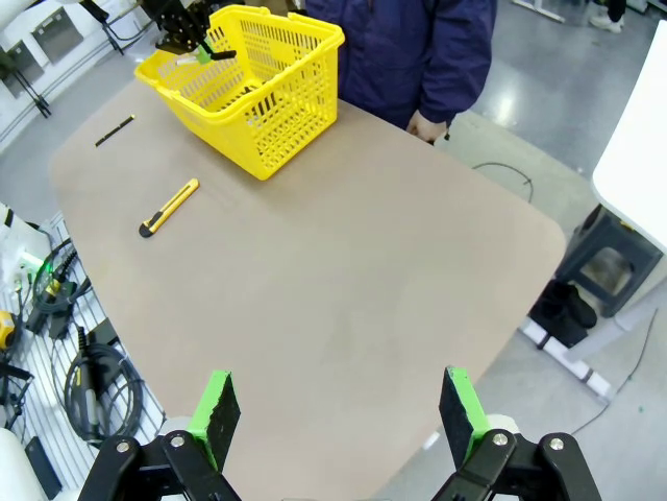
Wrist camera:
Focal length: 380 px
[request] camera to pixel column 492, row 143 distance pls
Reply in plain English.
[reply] Approximately 1.75 m.
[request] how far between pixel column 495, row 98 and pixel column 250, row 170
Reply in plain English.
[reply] I get 1.83 m.
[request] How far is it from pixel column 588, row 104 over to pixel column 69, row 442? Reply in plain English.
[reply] Straight line: 2.77 m.
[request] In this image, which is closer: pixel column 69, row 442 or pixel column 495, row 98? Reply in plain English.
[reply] Closer: pixel column 69, row 442
